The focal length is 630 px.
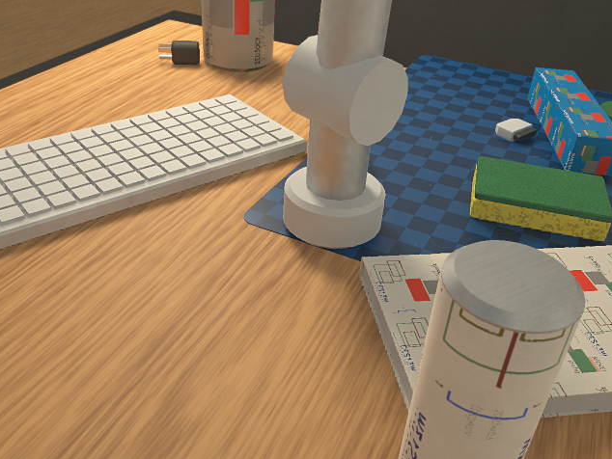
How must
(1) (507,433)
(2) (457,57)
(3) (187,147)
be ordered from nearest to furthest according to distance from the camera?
(1) (507,433)
(3) (187,147)
(2) (457,57)

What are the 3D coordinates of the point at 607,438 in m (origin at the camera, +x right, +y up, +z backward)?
(0.164, -0.113, -0.344)

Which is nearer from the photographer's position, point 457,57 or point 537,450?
point 537,450

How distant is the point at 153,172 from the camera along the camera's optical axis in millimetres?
519

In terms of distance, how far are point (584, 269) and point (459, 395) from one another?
9.49 inches

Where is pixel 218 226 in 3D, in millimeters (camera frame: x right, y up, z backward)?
(-68, 3, -490)

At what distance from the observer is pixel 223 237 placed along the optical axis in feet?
1.567

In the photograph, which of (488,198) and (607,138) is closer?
(488,198)

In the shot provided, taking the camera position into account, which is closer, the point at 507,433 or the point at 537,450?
the point at 507,433

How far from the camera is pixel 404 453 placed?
0.959ft

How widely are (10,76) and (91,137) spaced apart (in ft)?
3.802

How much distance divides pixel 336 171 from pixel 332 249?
2.38 inches

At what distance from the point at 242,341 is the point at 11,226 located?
0.195 metres

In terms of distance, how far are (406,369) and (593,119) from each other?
38.5cm

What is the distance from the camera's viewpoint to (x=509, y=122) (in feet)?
2.152

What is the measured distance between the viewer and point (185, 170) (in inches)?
20.89

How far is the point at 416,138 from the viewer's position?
639mm

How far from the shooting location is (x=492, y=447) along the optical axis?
253 millimetres

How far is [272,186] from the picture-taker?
0.545 metres

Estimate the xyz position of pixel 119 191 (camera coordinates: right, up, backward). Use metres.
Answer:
(-0.147, 0.030, -0.497)

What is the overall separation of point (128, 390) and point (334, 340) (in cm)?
12.5

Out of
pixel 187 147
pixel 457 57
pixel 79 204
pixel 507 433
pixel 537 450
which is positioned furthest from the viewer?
pixel 457 57

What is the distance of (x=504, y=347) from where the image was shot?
0.223 metres
